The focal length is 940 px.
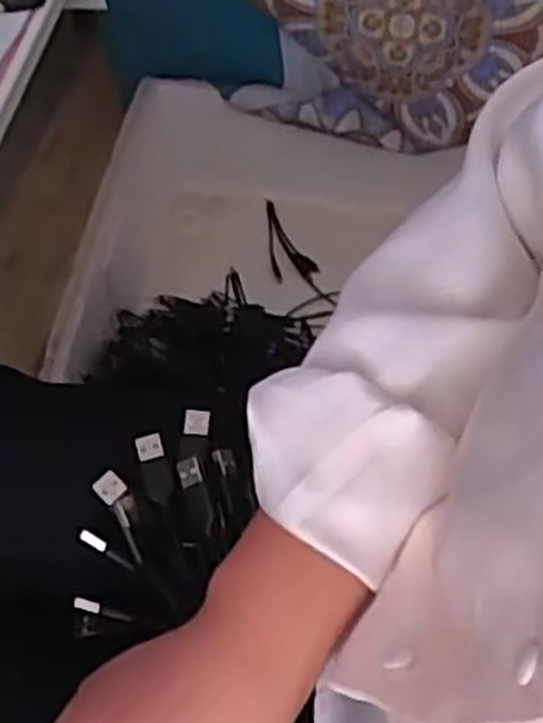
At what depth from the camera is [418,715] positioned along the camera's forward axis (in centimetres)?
27.0

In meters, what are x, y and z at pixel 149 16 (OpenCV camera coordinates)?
(-0.123, -0.348, 0.968)

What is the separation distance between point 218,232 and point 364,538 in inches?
31.22

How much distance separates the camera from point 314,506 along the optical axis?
32.8 cm

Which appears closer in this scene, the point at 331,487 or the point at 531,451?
the point at 531,451

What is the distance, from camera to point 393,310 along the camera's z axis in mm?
352

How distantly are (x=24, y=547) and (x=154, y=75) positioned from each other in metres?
0.72

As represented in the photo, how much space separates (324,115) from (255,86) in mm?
80

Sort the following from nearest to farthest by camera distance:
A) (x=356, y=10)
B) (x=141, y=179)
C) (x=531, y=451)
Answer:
(x=531, y=451) < (x=356, y=10) < (x=141, y=179)

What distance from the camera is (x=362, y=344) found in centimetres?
35.2

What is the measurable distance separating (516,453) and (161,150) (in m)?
0.87

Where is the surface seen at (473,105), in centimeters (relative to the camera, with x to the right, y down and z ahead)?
(19.2, -24.2, 90.8)

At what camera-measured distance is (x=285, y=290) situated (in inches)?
41.72

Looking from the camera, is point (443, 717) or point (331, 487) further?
point (331, 487)

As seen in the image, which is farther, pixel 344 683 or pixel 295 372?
pixel 295 372

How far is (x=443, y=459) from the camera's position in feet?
1.08

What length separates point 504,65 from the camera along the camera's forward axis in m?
0.87

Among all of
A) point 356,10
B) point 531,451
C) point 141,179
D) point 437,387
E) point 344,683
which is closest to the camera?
point 531,451

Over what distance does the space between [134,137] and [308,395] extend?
769mm

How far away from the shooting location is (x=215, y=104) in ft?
3.36

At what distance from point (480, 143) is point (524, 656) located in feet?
0.71

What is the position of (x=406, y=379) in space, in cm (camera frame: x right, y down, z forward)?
(4.9, 0.7, 34.1)

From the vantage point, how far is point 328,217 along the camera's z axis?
1098 mm
